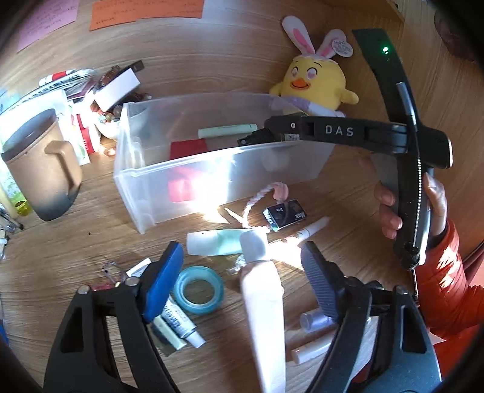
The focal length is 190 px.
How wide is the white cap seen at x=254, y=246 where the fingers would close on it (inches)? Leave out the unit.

0.8

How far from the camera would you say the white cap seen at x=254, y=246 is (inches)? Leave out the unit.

5.1

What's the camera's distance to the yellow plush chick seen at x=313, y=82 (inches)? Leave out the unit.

11.7

